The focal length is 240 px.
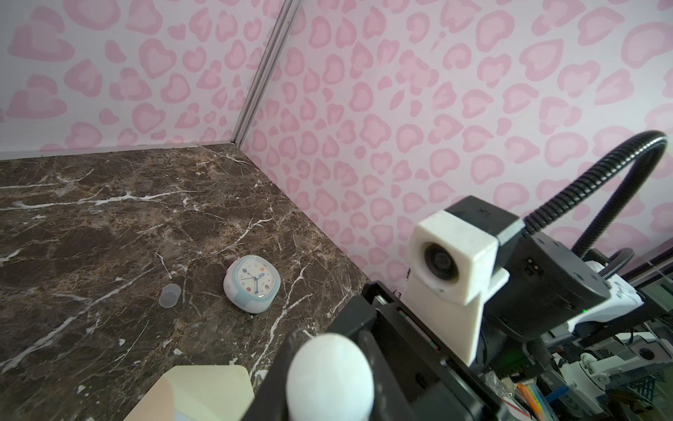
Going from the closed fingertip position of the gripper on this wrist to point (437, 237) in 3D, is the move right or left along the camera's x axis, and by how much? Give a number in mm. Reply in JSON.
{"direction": "right", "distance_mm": 52}

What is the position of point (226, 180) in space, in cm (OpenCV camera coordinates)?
(-27.7, -7.6, 64.7)

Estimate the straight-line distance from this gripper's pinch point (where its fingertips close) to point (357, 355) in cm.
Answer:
3.2

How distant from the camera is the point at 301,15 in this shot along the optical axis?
0.66 m

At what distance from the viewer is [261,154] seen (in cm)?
83.7

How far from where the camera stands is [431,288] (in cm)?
12.7

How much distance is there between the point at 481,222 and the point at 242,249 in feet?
1.61

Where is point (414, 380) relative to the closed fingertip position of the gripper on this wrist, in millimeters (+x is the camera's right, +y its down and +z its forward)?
(52, 43, 45)

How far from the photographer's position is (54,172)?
0.40 m

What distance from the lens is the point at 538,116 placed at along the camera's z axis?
522 millimetres

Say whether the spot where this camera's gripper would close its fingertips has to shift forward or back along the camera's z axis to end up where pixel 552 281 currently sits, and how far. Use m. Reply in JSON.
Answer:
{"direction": "forward", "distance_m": 0.055}

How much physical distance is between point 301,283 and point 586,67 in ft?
2.39

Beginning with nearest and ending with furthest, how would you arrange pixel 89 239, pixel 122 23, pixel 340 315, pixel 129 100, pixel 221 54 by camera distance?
pixel 340 315
pixel 89 239
pixel 122 23
pixel 129 100
pixel 221 54

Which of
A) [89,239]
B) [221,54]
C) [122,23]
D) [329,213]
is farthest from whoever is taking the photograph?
[329,213]

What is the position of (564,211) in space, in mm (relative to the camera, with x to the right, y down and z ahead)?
(127, 1, 126)

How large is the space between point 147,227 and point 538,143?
0.83 m

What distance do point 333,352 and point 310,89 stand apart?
2.442 ft

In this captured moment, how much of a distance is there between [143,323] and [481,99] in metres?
0.77

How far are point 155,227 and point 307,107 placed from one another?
0.51 metres

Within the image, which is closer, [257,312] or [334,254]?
[257,312]

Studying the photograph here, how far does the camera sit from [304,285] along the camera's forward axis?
21.66 inches

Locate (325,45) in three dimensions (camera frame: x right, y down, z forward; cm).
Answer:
(-0.7, -42.9, 65.9)

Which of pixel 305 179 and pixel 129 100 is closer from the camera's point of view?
pixel 129 100

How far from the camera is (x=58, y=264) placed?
0.33m

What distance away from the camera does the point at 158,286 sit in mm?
378

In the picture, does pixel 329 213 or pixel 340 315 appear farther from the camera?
pixel 329 213

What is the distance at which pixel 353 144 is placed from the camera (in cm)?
70.0
